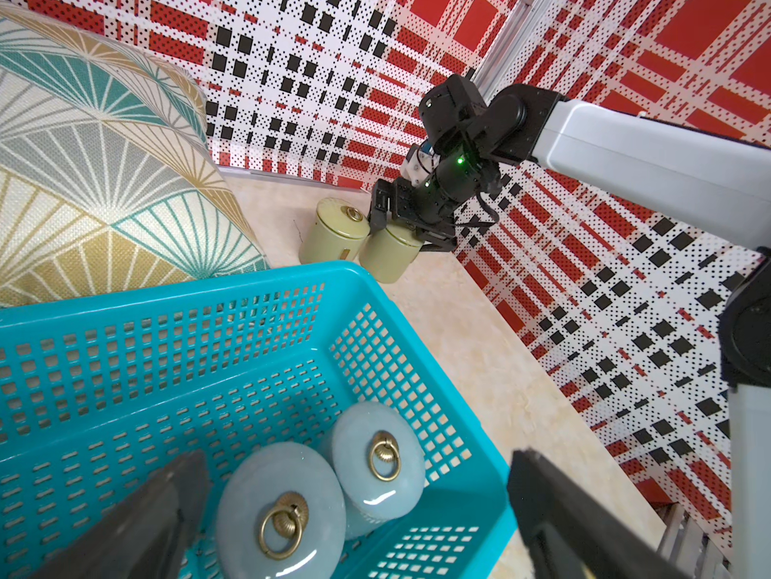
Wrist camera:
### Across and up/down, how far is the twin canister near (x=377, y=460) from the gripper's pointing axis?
Go 1.6 centimetres to the right and 12.5 centimetres down.

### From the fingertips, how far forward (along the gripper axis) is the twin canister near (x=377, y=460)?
The twin canister near (x=377, y=460): 9.5 centimetres.

